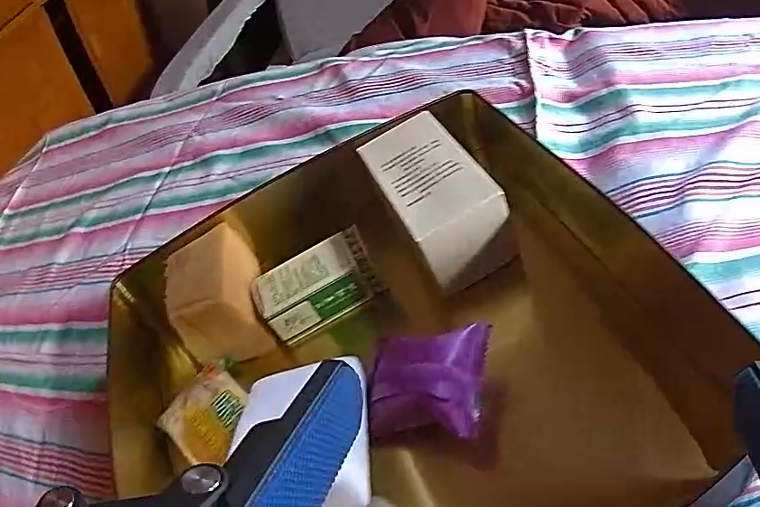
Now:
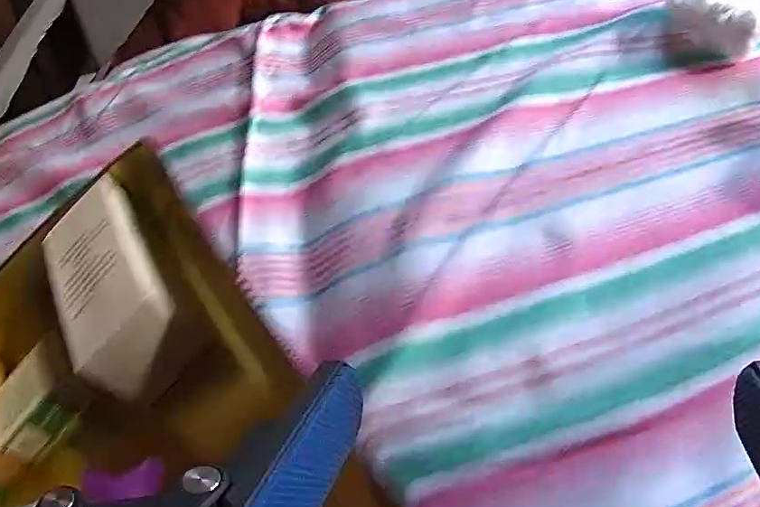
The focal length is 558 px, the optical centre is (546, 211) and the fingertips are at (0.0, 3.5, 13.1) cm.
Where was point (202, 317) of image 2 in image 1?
[513, 233]
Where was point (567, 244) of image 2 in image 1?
out of view
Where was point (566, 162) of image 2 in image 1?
out of view
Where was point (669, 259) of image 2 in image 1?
out of view
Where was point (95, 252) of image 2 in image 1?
[430, 161]
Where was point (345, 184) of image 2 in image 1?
[627, 157]
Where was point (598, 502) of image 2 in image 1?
out of view
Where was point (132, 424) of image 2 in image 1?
[416, 315]
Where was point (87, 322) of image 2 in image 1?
[423, 210]
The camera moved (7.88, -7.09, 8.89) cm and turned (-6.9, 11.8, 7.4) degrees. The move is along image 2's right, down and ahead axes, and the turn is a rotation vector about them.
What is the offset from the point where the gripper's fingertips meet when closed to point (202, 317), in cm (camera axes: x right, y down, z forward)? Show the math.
In image 1: (513, 233)
Lens distortion: too large to triangulate
Depth ≈ 22.6 cm
Right of the camera ≈ -16.4 cm
Down from the camera ≈ 5.1 cm
Offset = (right, down, depth) − fingertips = (-16.4, 5.1, 22.6) − (0.0, 3.5, 13.1) = (-16.4, 1.6, 9.5) cm
If I closed now, would that point be between the fingertips? no
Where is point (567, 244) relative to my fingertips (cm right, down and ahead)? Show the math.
In image 1: out of view, so can't triangulate
Depth ≈ 26.2 cm
Right of the camera = (x − centre x) × depth / focal length = (567 − 546) × 26.2 / 558 = 1.0 cm
Down from the camera = (y − centre y) × depth / focal length = (244 − 211) × 26.2 / 558 = 1.5 cm
Offset = (right, down, depth) − fingertips = (1.0, 1.5, 26.2) − (0.0, 3.5, 13.1) = (1.0, -2.0, 13.1) cm
If I closed now, would that point be between the fingertips? no
